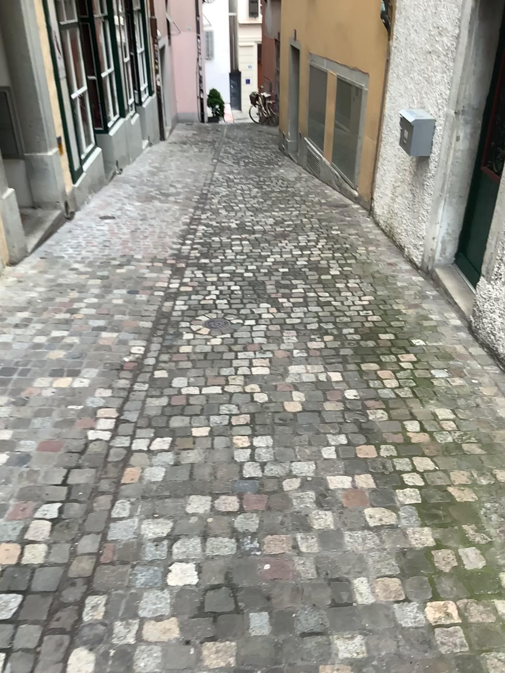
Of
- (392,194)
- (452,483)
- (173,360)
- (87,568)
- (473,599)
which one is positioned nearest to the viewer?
(473,599)

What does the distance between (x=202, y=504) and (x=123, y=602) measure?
1.61ft

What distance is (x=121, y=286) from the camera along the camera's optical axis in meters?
4.34

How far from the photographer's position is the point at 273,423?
2.72m

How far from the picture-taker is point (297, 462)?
2.44 metres

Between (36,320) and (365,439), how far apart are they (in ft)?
7.70

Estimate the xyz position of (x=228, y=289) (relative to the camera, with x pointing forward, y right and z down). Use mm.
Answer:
(4355, -175, -310)

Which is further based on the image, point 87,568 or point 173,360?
point 173,360

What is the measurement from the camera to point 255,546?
2.02m

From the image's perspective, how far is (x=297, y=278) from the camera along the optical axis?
14.9ft

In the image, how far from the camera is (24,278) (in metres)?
4.48

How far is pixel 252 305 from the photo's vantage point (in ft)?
13.4

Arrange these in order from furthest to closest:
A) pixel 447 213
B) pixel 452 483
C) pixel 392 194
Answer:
pixel 392 194, pixel 447 213, pixel 452 483

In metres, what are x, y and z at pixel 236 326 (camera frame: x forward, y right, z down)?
(3.76, -0.10, -0.02)

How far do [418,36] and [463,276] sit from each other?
1.92 meters

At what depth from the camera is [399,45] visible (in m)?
4.62

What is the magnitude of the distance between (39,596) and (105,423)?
978 mm

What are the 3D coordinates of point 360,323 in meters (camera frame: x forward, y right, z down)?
(3.78, 0.73, -0.04)

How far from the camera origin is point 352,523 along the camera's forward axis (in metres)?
2.11

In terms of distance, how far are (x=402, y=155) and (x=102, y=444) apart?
3.48 m

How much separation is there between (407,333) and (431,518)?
1680 mm

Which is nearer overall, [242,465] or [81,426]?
[242,465]

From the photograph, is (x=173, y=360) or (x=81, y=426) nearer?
(x=81, y=426)
